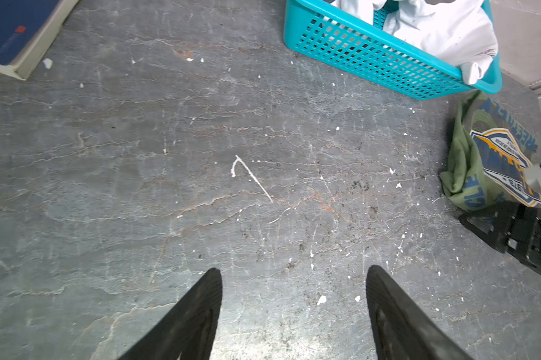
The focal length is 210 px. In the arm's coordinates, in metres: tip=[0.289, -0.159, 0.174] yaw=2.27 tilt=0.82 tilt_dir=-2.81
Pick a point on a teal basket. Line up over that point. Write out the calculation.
Teal basket: at (369, 54)
Spot straight below the gripper: (243, 253)
Error right in the picture ~ 0.143 m
Error up in the picture ~ 0.240 m
Picture right, in the arm's axes = (cos(yaw), sin(yaw)) = (cos(2.27), sin(2.27)) = (-0.644, 0.765)
Picture up, in the arm's axes = (-sin(yaw), cos(yaw)) = (-0.765, -0.644)
Move = error right * picture right + error up * picture up = 0.143 * (-0.644, 0.765) + 0.240 * (-0.765, -0.644) = (-0.276, -0.045) m
Target = tip + move = (0.289, -0.159) + (-0.276, -0.045) = (0.013, -0.204) m
Distance to move = sqrt((-0.276)**2 + (-0.045)**2) = 0.280 m
Already lined up (within 0.02 m)? 0.280 >= 0.02, so no
